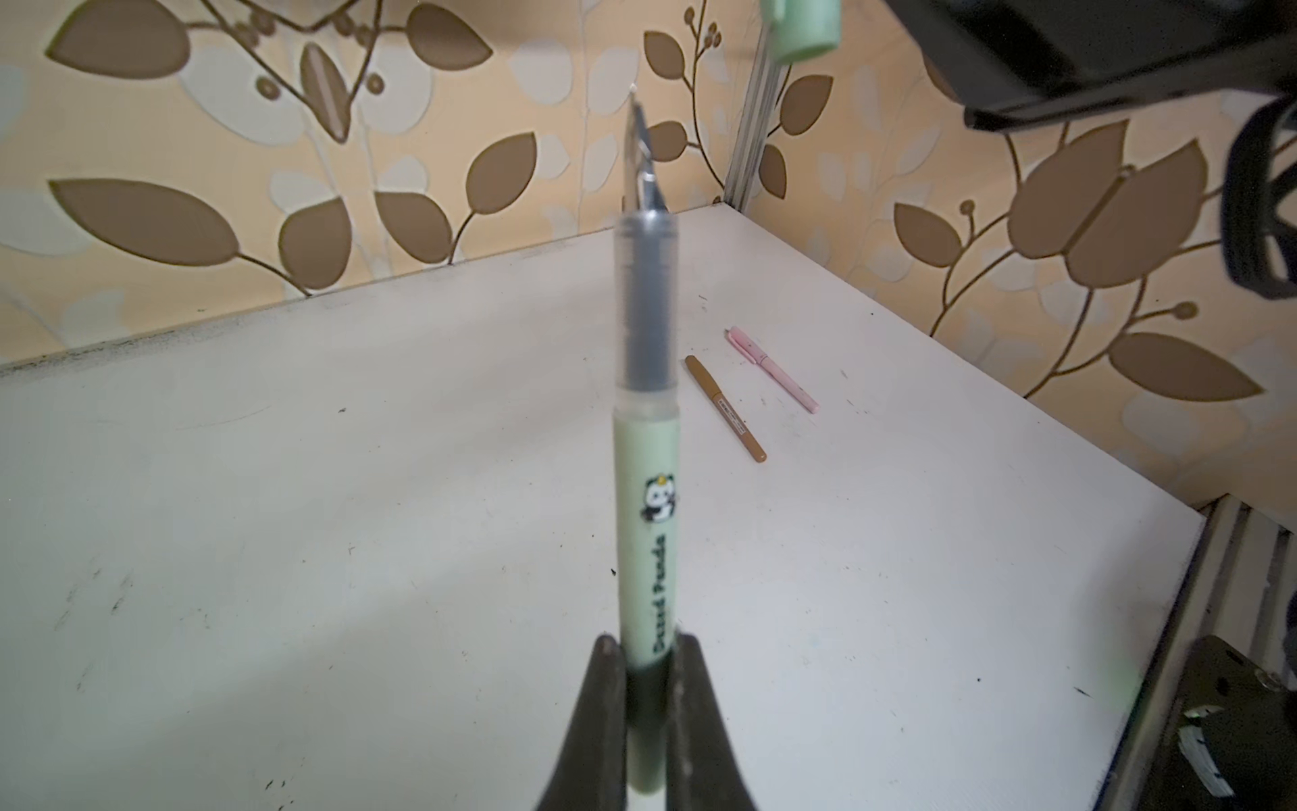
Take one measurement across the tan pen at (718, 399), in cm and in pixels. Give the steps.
Actual size ~ 13.6 cm
Opposite edges: (688, 356), (762, 462)
Apparent size = sqrt((762 - 688)**2 + (462 - 356)**2) = 129 px
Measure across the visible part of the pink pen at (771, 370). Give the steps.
Actual size ~ 13.7 cm
Opposite edges: (728, 330), (816, 411)
Apparent size = sqrt((816 - 728)**2 + (411 - 330)**2) = 120 px
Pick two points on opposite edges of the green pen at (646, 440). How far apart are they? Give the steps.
Actual size ~ 1.1 cm
Opposite edges: (614, 441), (678, 440)
Apparent size = sqrt((678 - 614)**2 + (441 - 440)**2) = 64 px
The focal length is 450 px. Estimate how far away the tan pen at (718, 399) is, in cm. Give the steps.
Distance from the camera = focal length * actual size / apparent size = 450 * 13.6 / 129 = 47.4 cm
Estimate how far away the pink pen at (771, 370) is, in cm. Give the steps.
Distance from the camera = focal length * actual size / apparent size = 450 * 13.7 / 120 = 51.4 cm
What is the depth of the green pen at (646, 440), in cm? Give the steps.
Distance from the camera = focal length * actual size / apparent size = 450 * 1.1 / 64 = 7.7 cm
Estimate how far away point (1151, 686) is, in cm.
32.3
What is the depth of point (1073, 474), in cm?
45.9
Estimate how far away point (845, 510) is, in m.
0.395
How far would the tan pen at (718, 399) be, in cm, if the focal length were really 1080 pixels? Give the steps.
Distance from the camera = focal length * actual size / apparent size = 1080 * 13.6 / 129 = 113.9 cm
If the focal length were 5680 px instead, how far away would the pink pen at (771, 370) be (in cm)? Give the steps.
Distance from the camera = focal length * actual size / apparent size = 5680 * 13.7 / 120 = 648.5 cm
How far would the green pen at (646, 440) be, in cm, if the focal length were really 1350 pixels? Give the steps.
Distance from the camera = focal length * actual size / apparent size = 1350 * 1.1 / 64 = 23.2 cm
